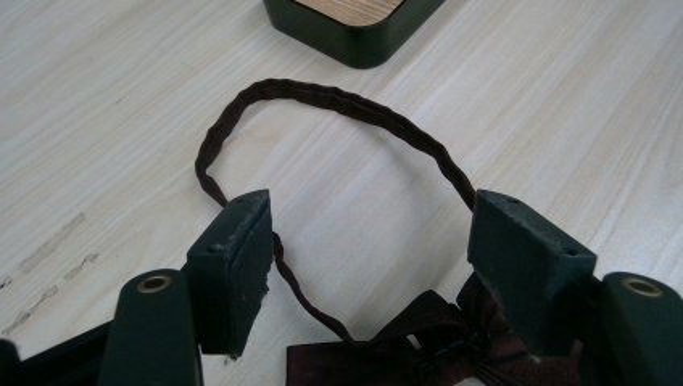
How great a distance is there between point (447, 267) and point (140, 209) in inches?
6.25

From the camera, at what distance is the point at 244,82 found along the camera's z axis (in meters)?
0.217

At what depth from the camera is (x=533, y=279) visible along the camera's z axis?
0.245 ft

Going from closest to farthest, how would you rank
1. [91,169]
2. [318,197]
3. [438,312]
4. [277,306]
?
[438,312] < [277,306] < [318,197] < [91,169]

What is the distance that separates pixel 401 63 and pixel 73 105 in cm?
21.3

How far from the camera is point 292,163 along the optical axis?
0.187 m

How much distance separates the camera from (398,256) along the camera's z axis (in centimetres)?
15.9

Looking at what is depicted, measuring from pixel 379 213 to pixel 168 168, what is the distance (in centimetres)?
12.1

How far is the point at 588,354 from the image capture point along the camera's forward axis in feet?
0.215

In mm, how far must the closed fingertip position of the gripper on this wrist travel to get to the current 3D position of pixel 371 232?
55

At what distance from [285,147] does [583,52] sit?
0.179 meters

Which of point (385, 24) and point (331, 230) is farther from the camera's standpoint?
point (385, 24)

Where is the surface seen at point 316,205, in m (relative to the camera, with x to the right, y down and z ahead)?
(-0.012, 0.006, 0.175)

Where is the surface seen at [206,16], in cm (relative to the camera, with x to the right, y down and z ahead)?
(-9.6, -12.7, 25.0)

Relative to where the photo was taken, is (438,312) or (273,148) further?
(273,148)

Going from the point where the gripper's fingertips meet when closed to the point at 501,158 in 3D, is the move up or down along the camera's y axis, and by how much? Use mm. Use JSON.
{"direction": "up", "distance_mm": 24}

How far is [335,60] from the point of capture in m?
0.217

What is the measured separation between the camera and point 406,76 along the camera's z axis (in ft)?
0.673

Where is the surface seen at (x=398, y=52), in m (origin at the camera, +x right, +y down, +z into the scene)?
(0.036, -0.086, 0.214)

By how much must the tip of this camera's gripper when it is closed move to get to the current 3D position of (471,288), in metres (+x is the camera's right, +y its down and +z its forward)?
(0.030, 0.024, -0.004)

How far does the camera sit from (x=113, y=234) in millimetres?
181

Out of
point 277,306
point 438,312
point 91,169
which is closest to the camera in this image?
point 438,312

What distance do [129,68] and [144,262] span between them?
0.469 feet

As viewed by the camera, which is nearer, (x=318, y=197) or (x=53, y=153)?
(x=318, y=197)

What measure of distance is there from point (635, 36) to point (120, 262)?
1.014ft

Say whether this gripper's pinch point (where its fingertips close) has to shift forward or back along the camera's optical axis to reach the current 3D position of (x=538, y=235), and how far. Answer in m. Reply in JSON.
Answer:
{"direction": "back", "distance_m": 0.038}

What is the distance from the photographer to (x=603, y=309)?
0.208 feet
